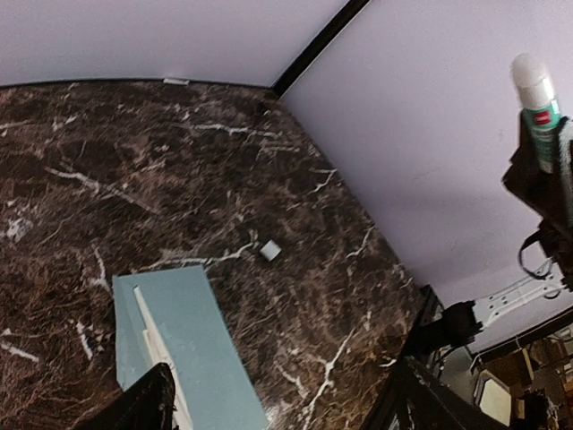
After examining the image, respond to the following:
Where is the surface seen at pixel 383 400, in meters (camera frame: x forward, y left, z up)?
(0.439, -0.179, -0.315)

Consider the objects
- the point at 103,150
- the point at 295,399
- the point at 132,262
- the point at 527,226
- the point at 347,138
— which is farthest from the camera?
the point at 347,138

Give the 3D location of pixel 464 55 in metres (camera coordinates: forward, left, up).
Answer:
(0.581, -0.448, 0.387)

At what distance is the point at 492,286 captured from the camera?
2.184ft

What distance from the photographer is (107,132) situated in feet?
1.30

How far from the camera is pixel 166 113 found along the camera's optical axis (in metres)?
0.50

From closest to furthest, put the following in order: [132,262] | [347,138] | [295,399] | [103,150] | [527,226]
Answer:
1. [132,262]
2. [295,399]
3. [103,150]
4. [527,226]
5. [347,138]

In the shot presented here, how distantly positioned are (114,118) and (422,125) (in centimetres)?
68.3

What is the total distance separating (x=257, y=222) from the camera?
496 mm

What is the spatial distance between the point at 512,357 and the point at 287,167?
12.312 ft

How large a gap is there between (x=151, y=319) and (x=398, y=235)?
0.69 meters

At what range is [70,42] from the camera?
0.36m

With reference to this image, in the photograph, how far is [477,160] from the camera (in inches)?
24.87

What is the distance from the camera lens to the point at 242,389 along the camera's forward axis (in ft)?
1.04

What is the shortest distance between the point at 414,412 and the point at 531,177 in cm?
16.0

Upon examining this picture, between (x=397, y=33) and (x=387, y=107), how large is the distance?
205mm

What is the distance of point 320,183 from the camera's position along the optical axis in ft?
2.28

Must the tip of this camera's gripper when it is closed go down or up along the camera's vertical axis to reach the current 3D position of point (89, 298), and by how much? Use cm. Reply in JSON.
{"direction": "down", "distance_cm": 3.2}

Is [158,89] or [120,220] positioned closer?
[120,220]

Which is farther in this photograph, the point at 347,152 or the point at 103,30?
the point at 347,152

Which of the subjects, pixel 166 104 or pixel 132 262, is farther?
pixel 166 104

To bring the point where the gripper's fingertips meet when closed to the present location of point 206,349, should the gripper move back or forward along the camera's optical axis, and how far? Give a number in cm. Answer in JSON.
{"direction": "forward", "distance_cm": 22.9}

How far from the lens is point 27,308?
221 millimetres

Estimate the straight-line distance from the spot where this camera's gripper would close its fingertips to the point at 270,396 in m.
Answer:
0.30

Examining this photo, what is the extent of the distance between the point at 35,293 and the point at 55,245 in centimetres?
6.0

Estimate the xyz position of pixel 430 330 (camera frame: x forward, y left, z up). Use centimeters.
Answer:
(57.9, -32.7, -24.6)

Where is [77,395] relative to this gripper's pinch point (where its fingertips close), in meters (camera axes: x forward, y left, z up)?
(0.118, 0.191, -0.113)
